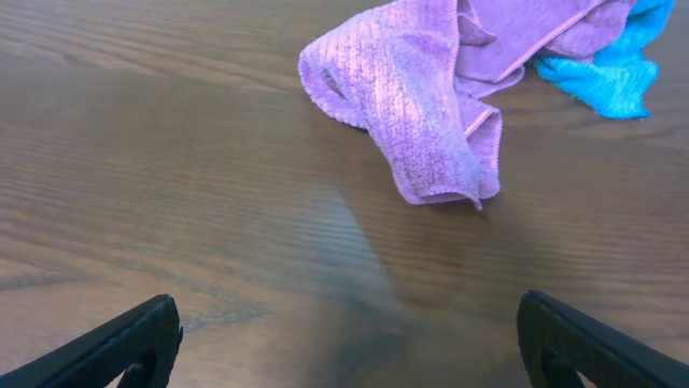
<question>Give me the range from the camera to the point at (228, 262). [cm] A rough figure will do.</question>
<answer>About 21 centimetres from the camera.</answer>
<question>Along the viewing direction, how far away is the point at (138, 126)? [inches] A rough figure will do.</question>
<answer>Close to 10 inches.</answer>
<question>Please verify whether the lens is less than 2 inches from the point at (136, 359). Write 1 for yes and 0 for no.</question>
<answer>0</answer>
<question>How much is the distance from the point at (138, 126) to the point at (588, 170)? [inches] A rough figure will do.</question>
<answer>14 inches or so.</answer>
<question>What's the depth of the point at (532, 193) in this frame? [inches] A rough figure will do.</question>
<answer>Looks like 10 inches.</answer>
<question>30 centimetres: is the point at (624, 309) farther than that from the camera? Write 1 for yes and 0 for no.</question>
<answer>0</answer>
